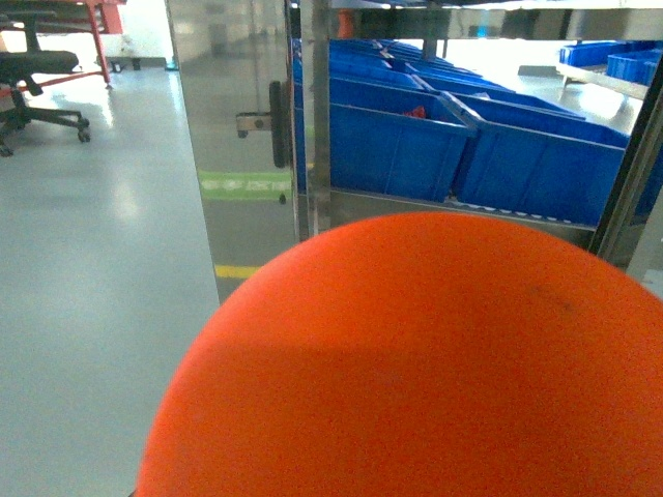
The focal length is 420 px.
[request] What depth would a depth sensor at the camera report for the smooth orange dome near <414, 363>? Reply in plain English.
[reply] Roughly 2.6in from the viewpoint.
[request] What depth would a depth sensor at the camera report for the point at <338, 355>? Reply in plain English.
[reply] Roughly 2.7in.
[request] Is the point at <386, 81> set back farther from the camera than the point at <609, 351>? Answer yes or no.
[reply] yes
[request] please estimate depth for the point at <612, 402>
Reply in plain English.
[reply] 2.5in, roughly.
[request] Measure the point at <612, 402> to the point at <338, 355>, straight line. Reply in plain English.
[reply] My estimate is 1.7in.
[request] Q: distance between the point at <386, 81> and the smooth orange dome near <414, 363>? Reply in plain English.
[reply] Roughly 60.2in in a straight line.
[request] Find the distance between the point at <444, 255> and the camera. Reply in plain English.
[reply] The camera is 3.2in from the point at <444, 255>.
